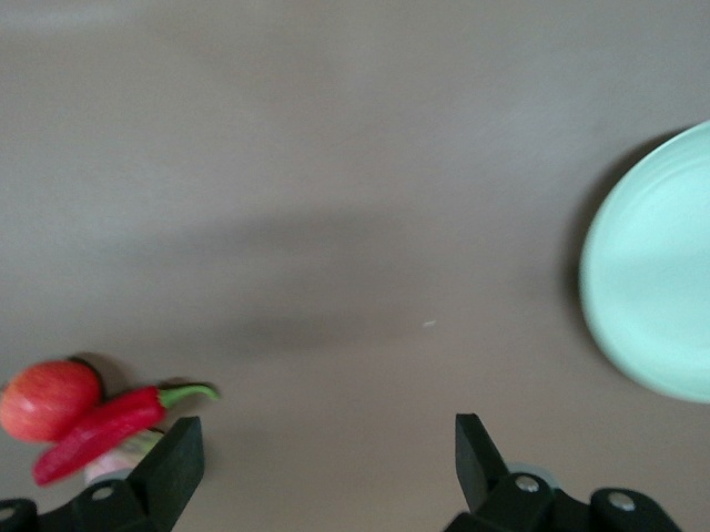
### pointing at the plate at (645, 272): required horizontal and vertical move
24.8 centimeters right, 3.4 centimeters up

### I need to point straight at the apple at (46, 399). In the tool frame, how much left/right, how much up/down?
26.4 centimeters left, 8.2 centimeters down

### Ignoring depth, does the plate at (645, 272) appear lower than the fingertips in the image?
no

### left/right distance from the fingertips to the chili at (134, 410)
19.1 centimeters left

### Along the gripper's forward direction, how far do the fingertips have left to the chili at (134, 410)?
about 21.8 centimeters

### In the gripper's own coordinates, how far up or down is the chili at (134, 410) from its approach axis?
9.7 centimeters down

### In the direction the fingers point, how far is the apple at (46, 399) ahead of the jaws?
about 20.8 centimeters

